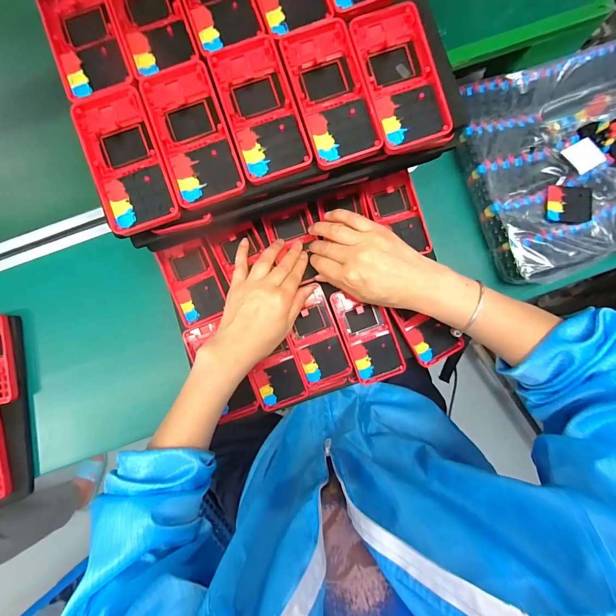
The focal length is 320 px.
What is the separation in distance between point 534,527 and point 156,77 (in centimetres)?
50.2

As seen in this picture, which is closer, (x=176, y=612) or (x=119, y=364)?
(x=176, y=612)

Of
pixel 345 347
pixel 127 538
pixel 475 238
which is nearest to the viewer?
pixel 127 538

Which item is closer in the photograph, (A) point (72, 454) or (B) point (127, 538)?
(B) point (127, 538)

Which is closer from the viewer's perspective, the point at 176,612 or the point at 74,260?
the point at 176,612

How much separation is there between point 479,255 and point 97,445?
26.40 inches

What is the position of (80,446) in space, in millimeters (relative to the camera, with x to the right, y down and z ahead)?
(-362, 221, 503)

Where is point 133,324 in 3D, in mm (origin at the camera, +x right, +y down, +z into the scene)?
(-325, 31, 589)

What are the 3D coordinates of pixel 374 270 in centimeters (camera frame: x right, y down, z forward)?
(7.1, -4.0, 33.7)

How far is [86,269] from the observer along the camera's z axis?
1.729 ft

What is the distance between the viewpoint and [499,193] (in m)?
0.41

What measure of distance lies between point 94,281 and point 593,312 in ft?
2.30

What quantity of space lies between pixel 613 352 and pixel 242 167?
1.288 ft

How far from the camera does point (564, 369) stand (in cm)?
31.8

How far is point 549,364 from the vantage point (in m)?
0.33

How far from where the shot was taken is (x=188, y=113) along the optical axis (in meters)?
0.30

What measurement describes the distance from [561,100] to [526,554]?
20.40 inches

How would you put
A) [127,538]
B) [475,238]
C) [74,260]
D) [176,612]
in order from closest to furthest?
[176,612] < [127,538] < [475,238] < [74,260]

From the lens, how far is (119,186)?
0.942ft

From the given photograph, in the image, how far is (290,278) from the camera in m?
0.38

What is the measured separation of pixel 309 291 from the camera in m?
0.39

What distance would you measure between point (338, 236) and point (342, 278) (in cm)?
4.6

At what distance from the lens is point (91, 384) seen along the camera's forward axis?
0.53m
